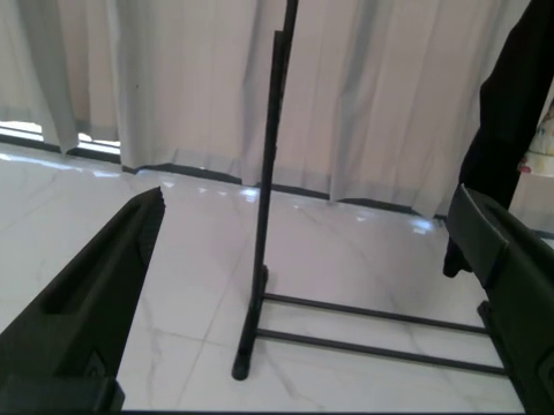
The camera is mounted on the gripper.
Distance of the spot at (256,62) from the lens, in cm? 150.5 centimeters
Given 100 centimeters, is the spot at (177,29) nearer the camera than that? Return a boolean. false
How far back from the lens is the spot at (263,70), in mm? 1523 millimeters
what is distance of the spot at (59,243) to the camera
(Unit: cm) 122.6 centimeters
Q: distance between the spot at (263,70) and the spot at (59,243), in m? 0.996 meters
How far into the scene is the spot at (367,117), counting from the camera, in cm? 157.1 centimeters
